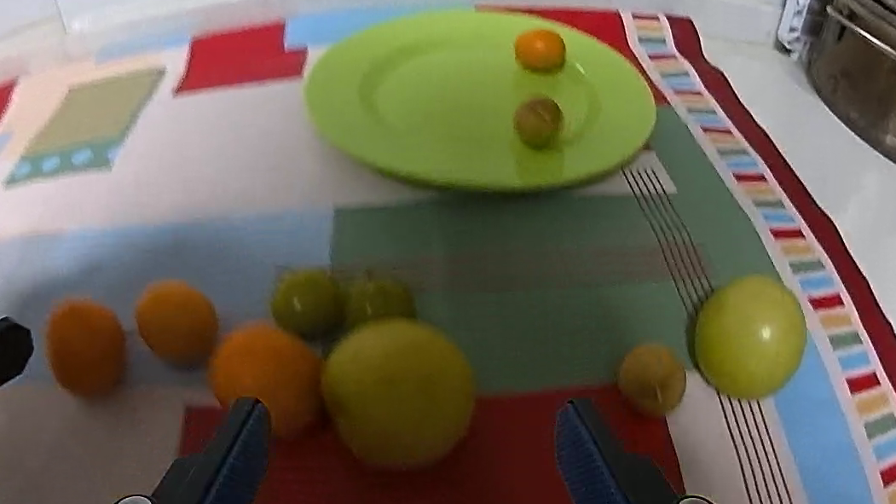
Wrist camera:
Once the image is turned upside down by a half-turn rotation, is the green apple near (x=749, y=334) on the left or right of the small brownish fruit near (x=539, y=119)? left
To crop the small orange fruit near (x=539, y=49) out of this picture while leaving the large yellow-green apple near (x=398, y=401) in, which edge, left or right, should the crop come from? right
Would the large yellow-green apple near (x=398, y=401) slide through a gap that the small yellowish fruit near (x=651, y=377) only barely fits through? no
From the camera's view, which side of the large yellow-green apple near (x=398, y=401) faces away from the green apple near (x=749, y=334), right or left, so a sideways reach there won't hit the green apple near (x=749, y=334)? left
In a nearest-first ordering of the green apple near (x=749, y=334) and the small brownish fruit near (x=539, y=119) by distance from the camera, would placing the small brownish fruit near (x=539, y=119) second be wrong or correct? correct
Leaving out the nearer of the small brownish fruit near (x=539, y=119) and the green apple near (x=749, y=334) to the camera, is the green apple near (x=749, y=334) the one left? no
